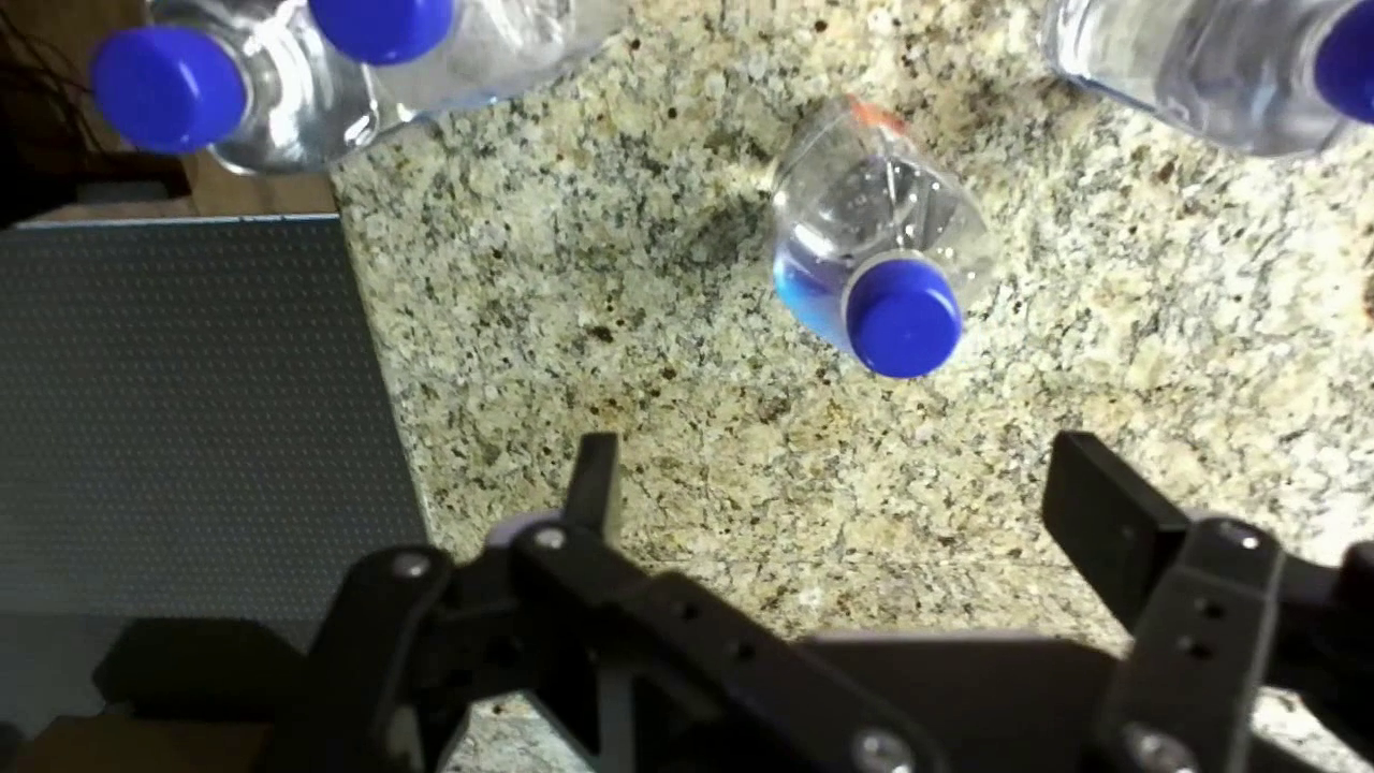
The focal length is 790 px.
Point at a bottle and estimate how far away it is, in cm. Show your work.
Pixel: (880, 239)
Edge pixels: (812, 330), (930, 161)
Size in the image = √((930 - 812)² + (330 - 161)²) = 206 px
Physical size ≈ 6.4 cm
Depth = focal length · physical size / size in the image = 790 · 6.4 / 206 = 24.5 cm
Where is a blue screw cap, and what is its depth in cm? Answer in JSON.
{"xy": [164, 73], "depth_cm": 19.7}
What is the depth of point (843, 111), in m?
0.340
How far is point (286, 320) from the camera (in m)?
1.433
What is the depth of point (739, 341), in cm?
41.8
